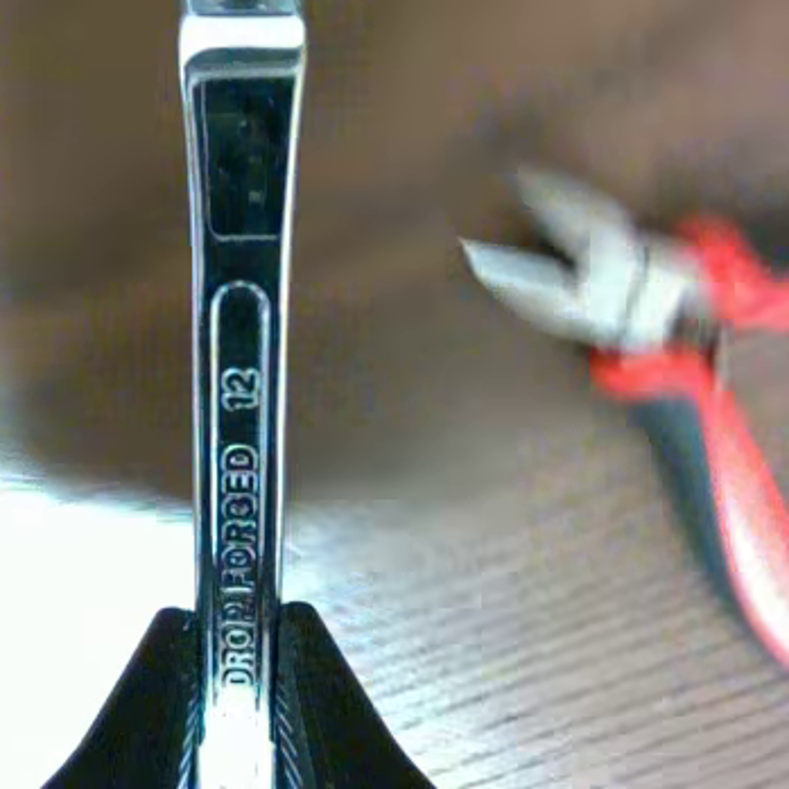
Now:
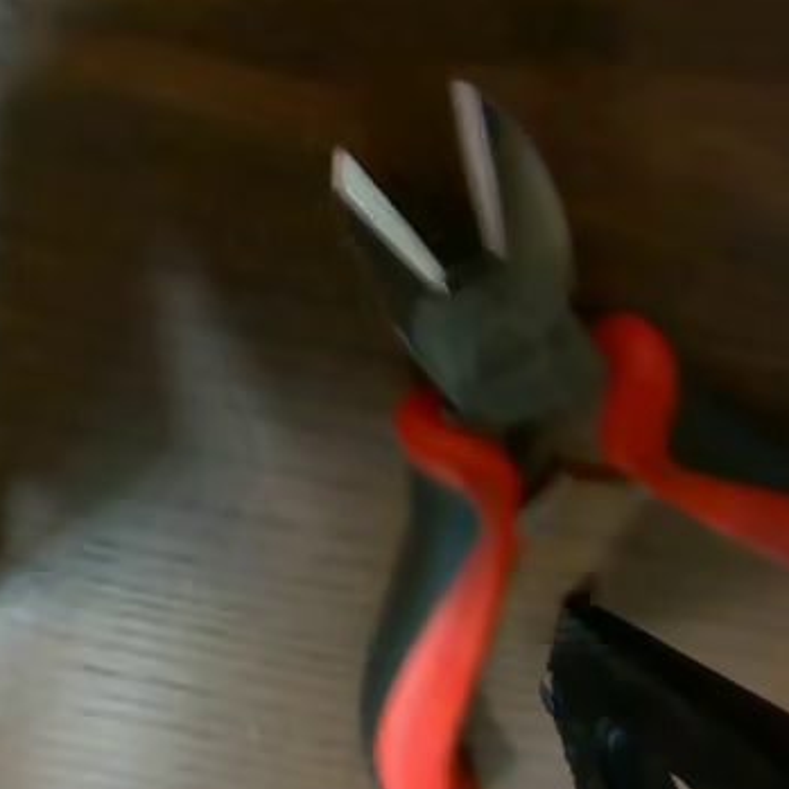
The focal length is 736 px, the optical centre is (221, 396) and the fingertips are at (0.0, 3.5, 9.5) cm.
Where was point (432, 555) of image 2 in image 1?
[680, 450]
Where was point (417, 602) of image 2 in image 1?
[695, 492]
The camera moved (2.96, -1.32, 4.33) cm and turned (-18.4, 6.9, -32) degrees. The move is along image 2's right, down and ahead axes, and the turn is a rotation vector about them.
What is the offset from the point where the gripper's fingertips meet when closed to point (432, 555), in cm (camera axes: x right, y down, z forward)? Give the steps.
Same point in image 1: (680, 450)
Lens distortion: small
Corrected for the turn = (680, 450) rotated by (18.4, -6.9, 32) degrees = (533, 423)
Parallax in y = 423 − 555 = -132 px
Pixels from centre = 423 − 396 = 27 px
Depth = (focal length × move down − pixels from centre × move ahead) ÷ parallax = (736 × (-1.32) − 27 × 4.33) ÷ (-132) = (-971.52 − 116.91) ÷ (-132) = -1088.43 ÷ (-132) = 8.2 cm
Right of the camera = (x − centre x) × depth ÷ focal length = (432 − 221) × 8.2 ÷ 736 = 2.4 cm
Down from the camera = (y − centre y) × depth ÷ focal length = (555 − 396) × 8.2 ÷ 736 = 1.8 cm
From the fingertips = (right, down, depth) − fingertips = (2.4, 1.8, 8.2) − (0.0, 3.5, 9.5) = (2.4, -1.7, -1.3) cm
Between the fingers? no
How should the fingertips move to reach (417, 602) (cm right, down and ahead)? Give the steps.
Same point in image 1: (695, 492)
Lens distortion: small
Corrected for the turn = (695, 492) rotated by (18.4, -6.9, 32) degrees = (518, 460)
Parallax in y = 460 − 602 = -142 px
Pixels from centre = 460 − 396 = 64 px
Depth = (focal length × move down − pixels from centre × move ahead) ÷ parallax = (736 × (-1.32) − 64 × 4.33) ÷ (-142) = (-971.52 − 277.12) ÷ (-142) = -1248.64 ÷ (-142) = 8.8 cm
Right of the camera = (x − centre x) × depth ÷ focal length = (417 − 221) × 8.8 ÷ 736 = 2.3 cm
Down from the camera = (y − centre y) × depth ÷ focal length = (602 − 396) × 8.8 ÷ 736 = 2.5 cm
From the fingertips = (right, down, depth) − fingertips = (2.3, 2.5, 8.8) − (0.0, 3.5, 9.5) = (2.3, -1.0, -0.7) cm
Between the fingers? maybe
